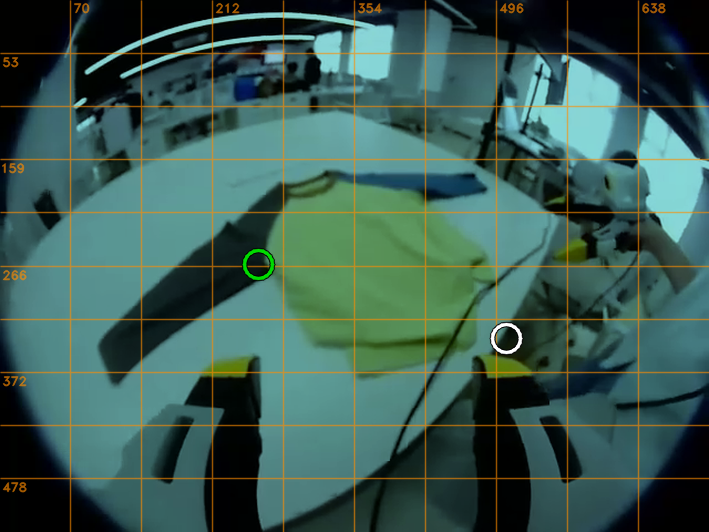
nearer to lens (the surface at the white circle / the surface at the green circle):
The surface at the green circle.
